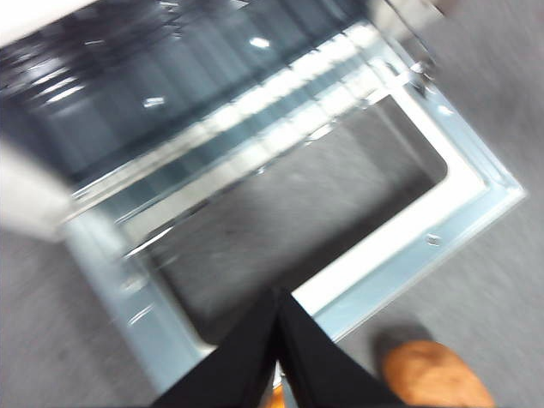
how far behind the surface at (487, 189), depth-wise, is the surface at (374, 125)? 5.3 centimetres
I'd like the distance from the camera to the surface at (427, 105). 32.0 centimetres
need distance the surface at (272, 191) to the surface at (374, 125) 11.2 centimetres
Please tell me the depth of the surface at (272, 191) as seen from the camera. 32.6 centimetres
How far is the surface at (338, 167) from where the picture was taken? 33.6 centimetres
